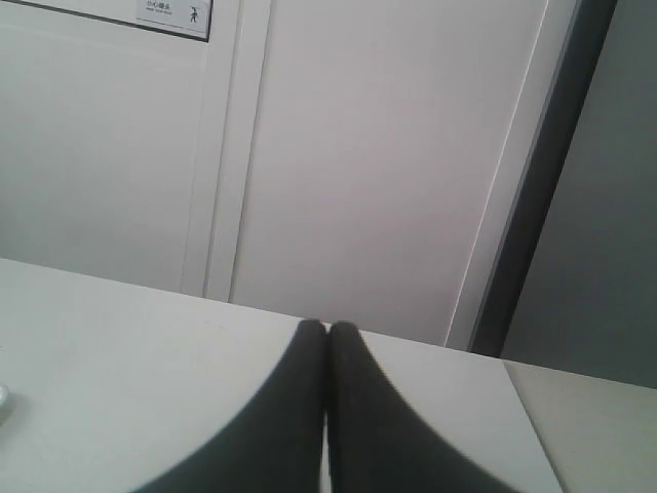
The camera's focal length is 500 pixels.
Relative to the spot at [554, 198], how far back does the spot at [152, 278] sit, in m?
0.213
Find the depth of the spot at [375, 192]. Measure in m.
1.135
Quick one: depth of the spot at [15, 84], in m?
1.125
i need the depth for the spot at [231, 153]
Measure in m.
1.132
